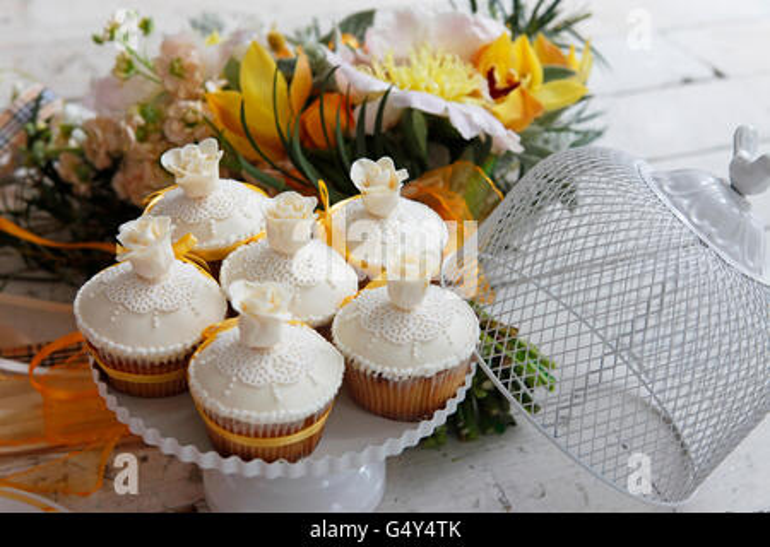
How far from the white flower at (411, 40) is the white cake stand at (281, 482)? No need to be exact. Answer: 30 centimetres.
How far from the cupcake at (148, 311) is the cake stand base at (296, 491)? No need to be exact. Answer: 13 centimetres.
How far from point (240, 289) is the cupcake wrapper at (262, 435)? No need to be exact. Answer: 7 centimetres.
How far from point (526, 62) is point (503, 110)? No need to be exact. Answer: 4 centimetres.
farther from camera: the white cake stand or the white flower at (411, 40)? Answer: The white flower.
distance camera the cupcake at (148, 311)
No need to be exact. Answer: 62 centimetres.
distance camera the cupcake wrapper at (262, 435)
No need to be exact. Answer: 60 centimetres.
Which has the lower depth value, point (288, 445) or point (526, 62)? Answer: Point (288, 445).
